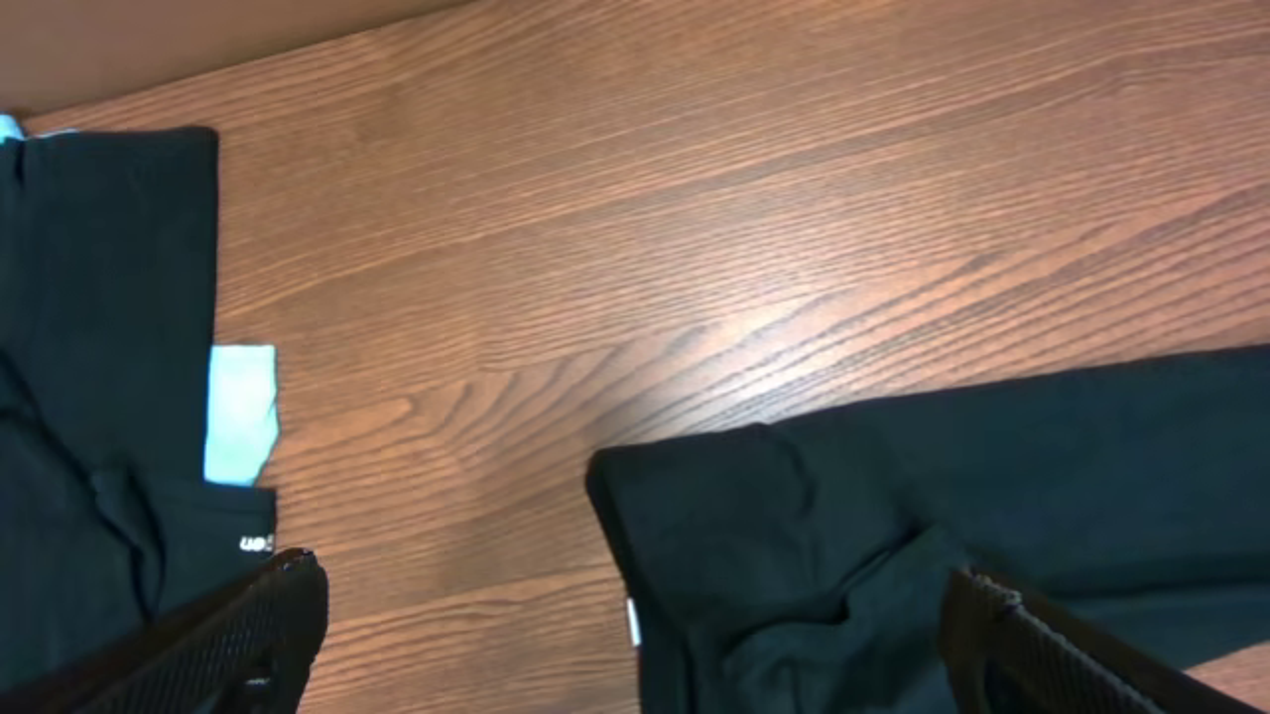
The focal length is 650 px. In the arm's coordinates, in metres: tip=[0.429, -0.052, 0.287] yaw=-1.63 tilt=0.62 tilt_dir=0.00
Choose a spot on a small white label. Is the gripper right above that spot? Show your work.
Small white label: at (632, 617)
Going straight down, the gripper lands at: (656, 496)
Gap right in the picture ≈ -0.015 m
Gap up in the picture ≈ -0.071 m
Picture right, in the arm's axes = (cos(yaw), sin(yaw)) = (cos(-1.63), sin(-1.63)) = (-0.059, -0.998)
Picture up, in the arm's axes = (-sin(yaw), cos(yaw)) = (0.998, -0.059)
Move = gap right × picture right + gap up × picture up = -0.015 × (-0.059, -0.998) + (-0.071) × (0.998, -0.059) = (-0.070, 0.019) m
Goal = tip + move = (0.429, -0.052) + (-0.070, 0.019) = (0.359, -0.033) m
Length of the move = √((-0.070)² + 0.019²) = 0.073 m
Lined up (within 0.02 m)? 0.073 ≥ 0.02, so no
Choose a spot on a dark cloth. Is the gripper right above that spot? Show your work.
Dark cloth: at (1074, 478)
Going straight down, the gripper lands at: (656, 496)
Gap right in the picture ≈ 0.243 m
Gap up in the picture ≈ 0.010 m
Picture right, in the arm's axes = (cos(yaw), sin(yaw)) = (cos(-1.63), sin(-1.63)) = (-0.059, -0.998)
Picture up, in the arm's axes = (-sin(yaw), cos(yaw)) = (0.998, -0.059)
Move = gap right × picture right + gap up × picture up = 0.243 × (-0.059, -0.998) + 0.010 × (0.998, -0.059) = (-0.004, -0.243) m
Goal = tip + move = (0.429, -0.052) + (-0.004, -0.243) = (0.425, -0.295) m
Length of the move = √((-0.004)² + (-0.243)²) = 0.243 m
Lined up (within 0.02 m)? 0.243 ≥ 0.02, so no
